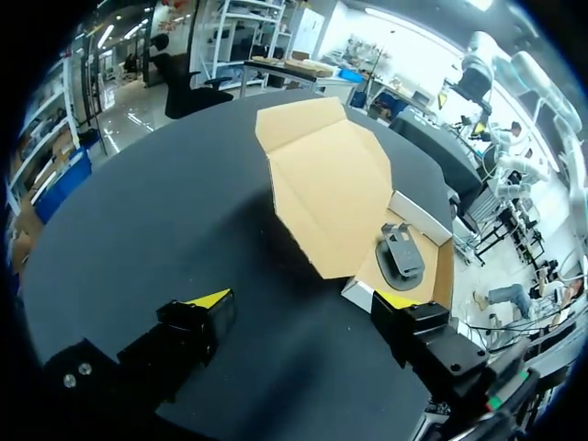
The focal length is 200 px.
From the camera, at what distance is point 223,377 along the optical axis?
131mm

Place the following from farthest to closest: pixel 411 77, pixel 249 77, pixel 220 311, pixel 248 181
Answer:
pixel 411 77, pixel 249 77, pixel 248 181, pixel 220 311

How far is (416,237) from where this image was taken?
30.6 centimetres

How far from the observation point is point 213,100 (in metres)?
1.223

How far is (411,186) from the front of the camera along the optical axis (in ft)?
1.341

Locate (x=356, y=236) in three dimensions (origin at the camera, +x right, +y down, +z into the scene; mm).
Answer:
(58, 10, 201)

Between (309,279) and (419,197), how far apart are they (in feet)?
1.143

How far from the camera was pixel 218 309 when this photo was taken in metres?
0.085

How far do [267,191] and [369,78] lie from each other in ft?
13.978

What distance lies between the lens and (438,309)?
6.6 centimetres

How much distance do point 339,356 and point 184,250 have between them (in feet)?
0.692

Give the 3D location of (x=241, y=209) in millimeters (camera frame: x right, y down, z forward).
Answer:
(-82, -24, 250)

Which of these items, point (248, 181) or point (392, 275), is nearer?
point (392, 275)

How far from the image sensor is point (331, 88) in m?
2.796

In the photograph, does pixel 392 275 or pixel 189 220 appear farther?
pixel 392 275

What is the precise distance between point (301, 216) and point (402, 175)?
1.296 ft

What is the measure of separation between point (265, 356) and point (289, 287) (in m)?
0.081

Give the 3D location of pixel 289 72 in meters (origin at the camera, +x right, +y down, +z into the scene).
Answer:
(-0.096, -1.176, 1.118)

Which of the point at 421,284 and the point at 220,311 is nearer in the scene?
the point at 220,311

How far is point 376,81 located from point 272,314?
4.474m

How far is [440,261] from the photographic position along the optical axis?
0.276 metres

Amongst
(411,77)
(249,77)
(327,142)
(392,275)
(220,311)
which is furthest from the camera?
(411,77)

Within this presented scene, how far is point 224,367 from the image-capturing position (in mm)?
138
